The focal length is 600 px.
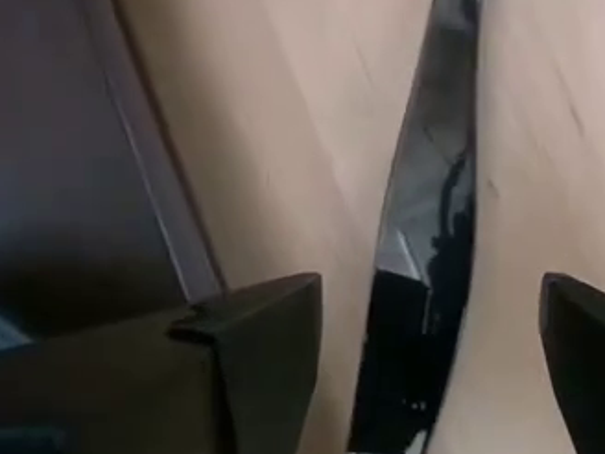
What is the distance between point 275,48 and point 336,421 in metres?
0.10

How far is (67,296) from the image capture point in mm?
171

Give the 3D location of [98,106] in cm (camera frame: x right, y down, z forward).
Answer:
(-5.5, -3.3, 17.1)

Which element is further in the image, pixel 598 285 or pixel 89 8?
pixel 89 8

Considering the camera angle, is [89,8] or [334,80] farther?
[89,8]

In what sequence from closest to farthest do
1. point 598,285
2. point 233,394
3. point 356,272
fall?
point 233,394 → point 598,285 → point 356,272

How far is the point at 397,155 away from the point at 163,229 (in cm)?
6.6

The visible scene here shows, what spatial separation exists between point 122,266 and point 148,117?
0.132ft

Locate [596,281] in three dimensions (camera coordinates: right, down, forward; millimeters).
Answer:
(65, 12, 125)

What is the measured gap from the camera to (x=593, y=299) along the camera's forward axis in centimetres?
8.8

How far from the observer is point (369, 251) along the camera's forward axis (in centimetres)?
14.5

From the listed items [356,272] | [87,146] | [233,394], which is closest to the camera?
[233,394]

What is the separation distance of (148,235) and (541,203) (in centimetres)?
10.0

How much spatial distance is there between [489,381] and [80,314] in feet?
0.36

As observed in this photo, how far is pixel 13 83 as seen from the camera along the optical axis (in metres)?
0.18

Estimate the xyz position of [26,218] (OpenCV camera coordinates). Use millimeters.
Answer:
(-76, -3, 178)

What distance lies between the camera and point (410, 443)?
0.439 feet

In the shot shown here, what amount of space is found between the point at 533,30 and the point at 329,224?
67mm

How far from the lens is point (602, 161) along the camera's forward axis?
0.410 ft

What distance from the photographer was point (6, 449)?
0.04 m

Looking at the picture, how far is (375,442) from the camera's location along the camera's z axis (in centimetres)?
13.5

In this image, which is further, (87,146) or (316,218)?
(87,146)

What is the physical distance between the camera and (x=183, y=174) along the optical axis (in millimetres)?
160
